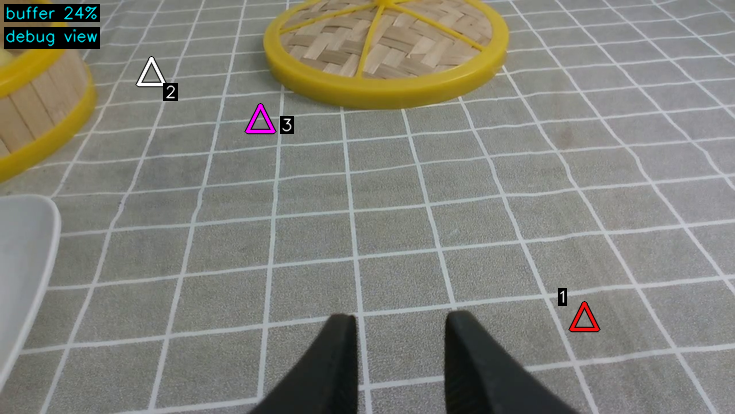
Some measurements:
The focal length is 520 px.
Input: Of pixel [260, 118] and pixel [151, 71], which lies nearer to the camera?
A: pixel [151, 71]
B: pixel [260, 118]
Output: B
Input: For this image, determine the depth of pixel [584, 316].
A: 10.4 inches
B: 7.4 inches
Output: A
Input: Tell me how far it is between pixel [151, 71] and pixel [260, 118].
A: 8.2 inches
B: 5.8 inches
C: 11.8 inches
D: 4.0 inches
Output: B
